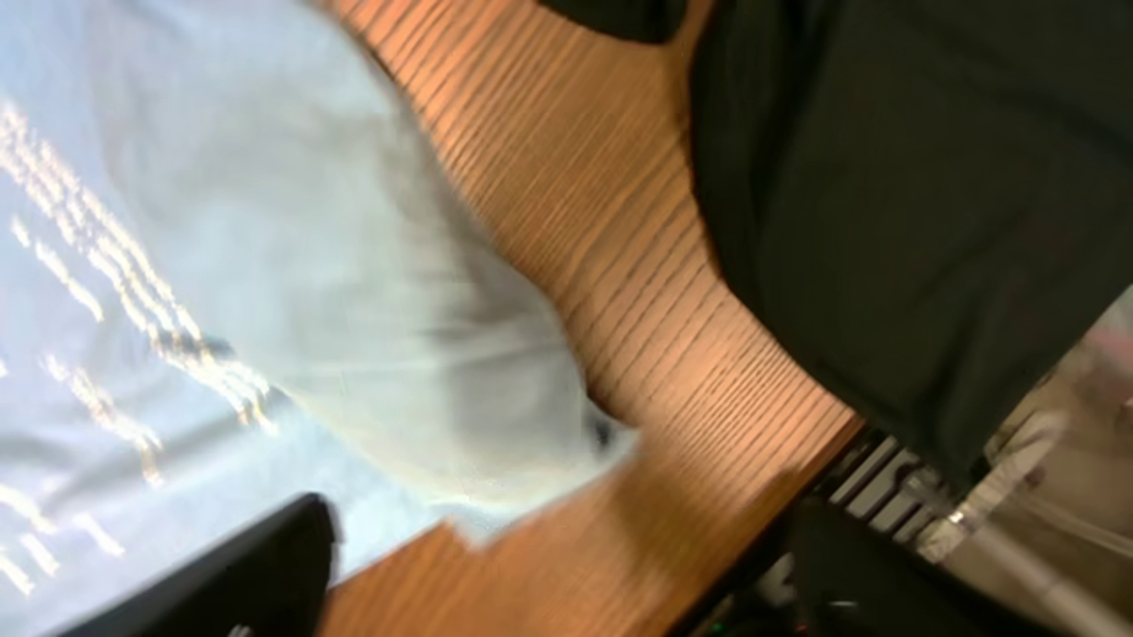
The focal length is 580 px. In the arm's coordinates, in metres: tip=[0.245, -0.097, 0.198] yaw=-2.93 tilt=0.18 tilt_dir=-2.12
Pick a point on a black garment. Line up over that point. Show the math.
Black garment: at (921, 177)
Spot straight below the gripper: (512, 265)
Error right in the image ~ 0.208 m
Error up in the image ~ 0.044 m
Image right, in the arm's axes = (cos(yaw), sin(yaw)) = (cos(-2.93), sin(-2.93)) = (-0.978, -0.210)
Image up, in the arm's axes = (-sin(yaw), cos(yaw)) = (0.210, -0.978)
Move = error right * image right + error up * image up = 0.208 * (-0.978, -0.210) + 0.044 * (0.210, -0.978) = (-0.194, -0.087) m
Goal = tip + move = (0.245, -0.097) + (-0.194, -0.087) = (0.051, -0.184) m
Length of the move = sqrt((-0.194)**2 + (-0.087)**2) = 0.213 m
Lined up to begin with (within 0.02 m)? 0.213 >= 0.02, so no
